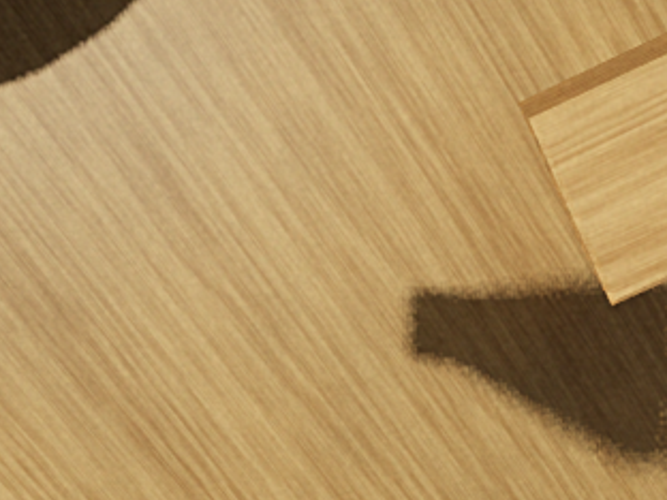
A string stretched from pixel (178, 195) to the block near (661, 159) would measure 0.10 m.
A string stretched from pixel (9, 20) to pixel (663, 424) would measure 0.16 m.
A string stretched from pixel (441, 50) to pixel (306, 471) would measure 0.10 m.
